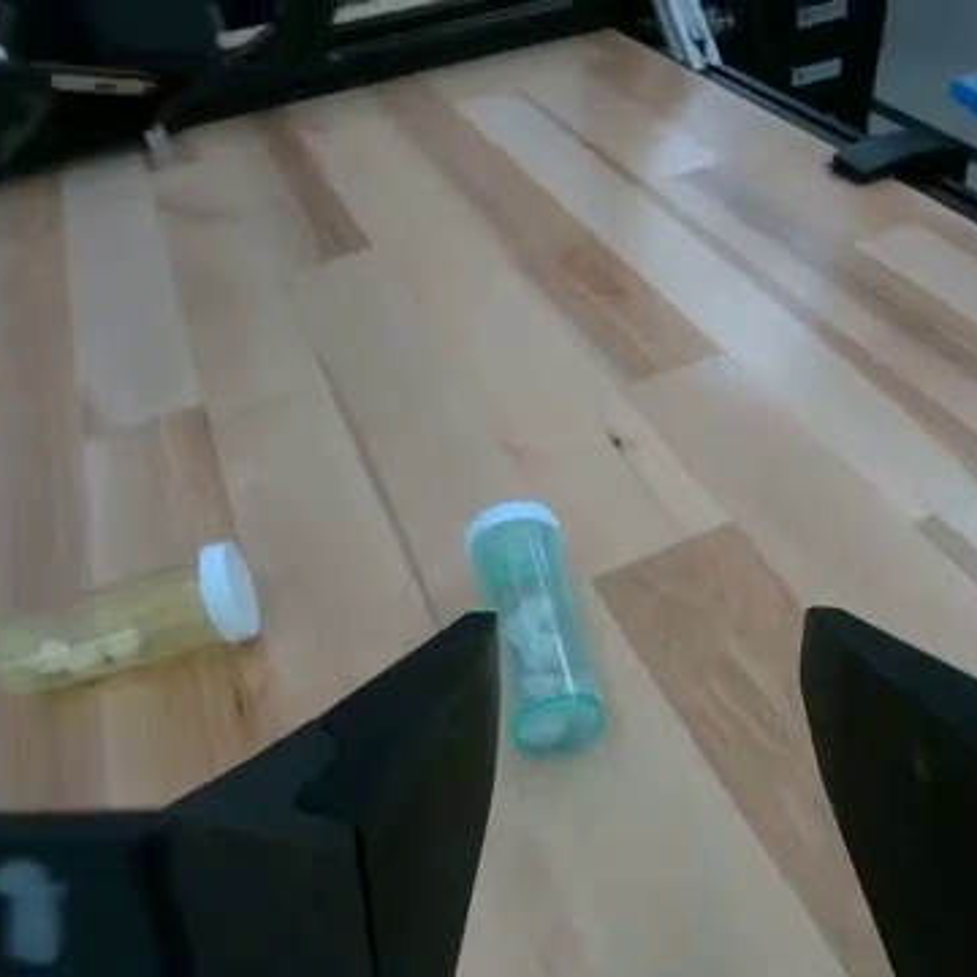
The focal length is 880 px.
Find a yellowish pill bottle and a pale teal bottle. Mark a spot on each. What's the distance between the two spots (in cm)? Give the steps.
Yellowish pill bottle: at (166, 611), depth: about 23.2 cm
Pale teal bottle: at (508, 538), depth: about 23.0 cm
Difference in the image plane: about 9.3 cm
Depth difference = 23.2 - 23.0 = 0.2 cm
Total distance = sqrt(difference in the image plane^2 + depth difference^2) = sqrt(9.3^2 + 0.2^2) = 9.3 cm
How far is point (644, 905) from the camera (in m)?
0.182
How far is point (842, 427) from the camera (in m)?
0.285
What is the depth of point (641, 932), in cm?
17.8
